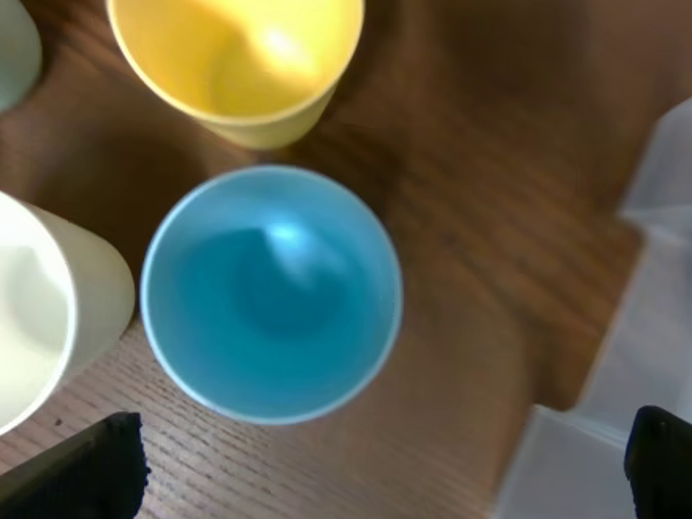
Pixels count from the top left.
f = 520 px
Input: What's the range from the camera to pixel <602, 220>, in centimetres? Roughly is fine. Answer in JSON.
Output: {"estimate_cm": 25}
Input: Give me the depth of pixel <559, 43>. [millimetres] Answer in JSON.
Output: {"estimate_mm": 249}
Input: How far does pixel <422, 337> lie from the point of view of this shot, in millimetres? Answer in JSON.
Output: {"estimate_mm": 242}
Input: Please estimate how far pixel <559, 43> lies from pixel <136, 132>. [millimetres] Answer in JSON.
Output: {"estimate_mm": 207}
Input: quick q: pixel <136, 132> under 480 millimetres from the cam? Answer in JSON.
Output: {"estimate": true}
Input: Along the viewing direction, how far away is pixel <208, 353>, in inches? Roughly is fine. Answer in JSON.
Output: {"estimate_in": 7}
